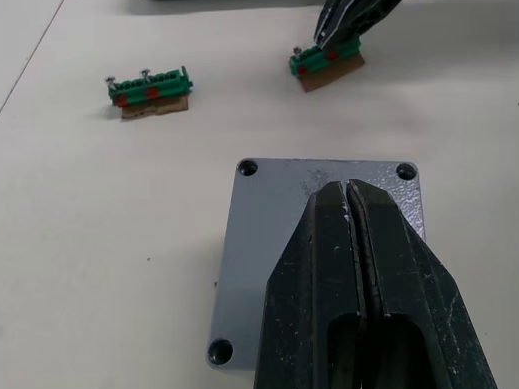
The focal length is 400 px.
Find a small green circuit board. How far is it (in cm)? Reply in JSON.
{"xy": [172, 83], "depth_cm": 23.8}
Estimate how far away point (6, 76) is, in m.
0.270
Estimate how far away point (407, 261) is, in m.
0.065
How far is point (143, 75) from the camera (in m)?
0.236
